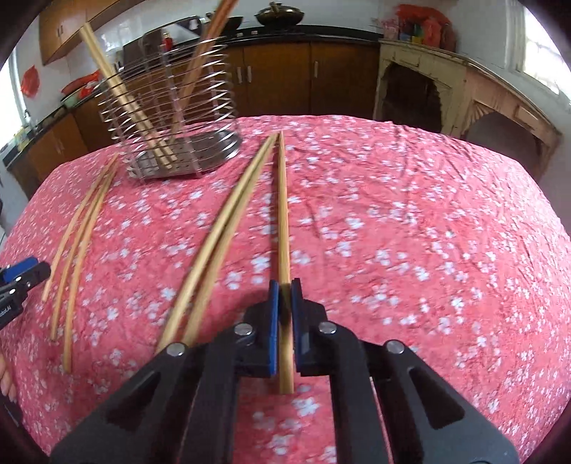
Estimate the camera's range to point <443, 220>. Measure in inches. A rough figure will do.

6

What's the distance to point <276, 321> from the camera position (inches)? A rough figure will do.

3

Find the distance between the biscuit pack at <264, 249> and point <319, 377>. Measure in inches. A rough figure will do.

no biscuit pack in view

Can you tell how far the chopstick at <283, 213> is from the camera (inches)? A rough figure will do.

6

